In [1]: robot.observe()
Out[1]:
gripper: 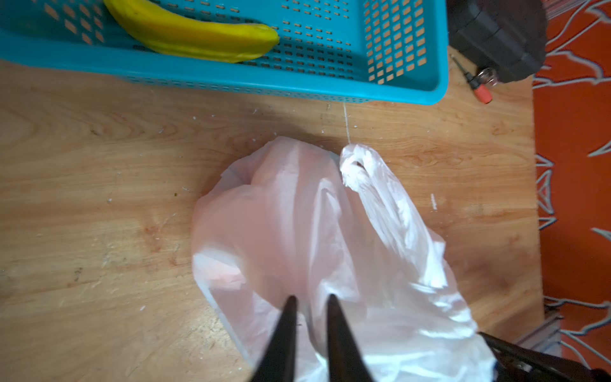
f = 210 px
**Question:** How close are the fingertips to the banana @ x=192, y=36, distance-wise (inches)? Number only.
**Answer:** 9.1

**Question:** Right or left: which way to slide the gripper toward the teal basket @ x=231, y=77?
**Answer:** left

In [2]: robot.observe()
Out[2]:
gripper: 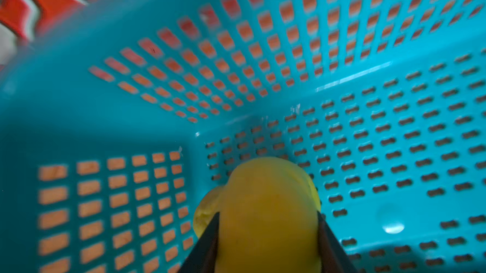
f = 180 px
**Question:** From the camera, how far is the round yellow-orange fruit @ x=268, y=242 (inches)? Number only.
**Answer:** 2.8

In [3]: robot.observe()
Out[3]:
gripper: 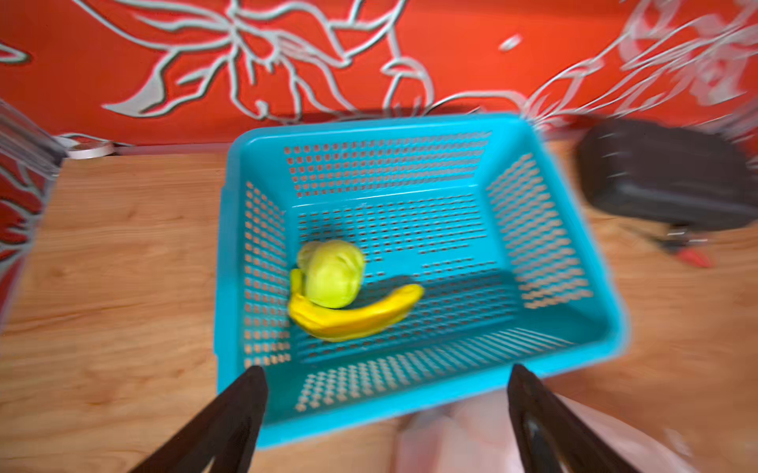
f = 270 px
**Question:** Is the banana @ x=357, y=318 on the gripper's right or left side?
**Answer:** left

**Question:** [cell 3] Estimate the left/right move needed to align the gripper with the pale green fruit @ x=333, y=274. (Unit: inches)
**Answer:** left 2.0

